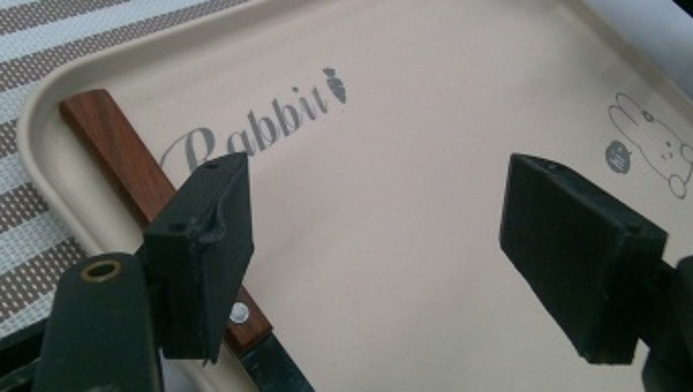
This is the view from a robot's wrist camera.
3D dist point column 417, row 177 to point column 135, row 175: 11.7 cm
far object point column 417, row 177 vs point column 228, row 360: point column 417, row 177
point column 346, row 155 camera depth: 18.9 cm
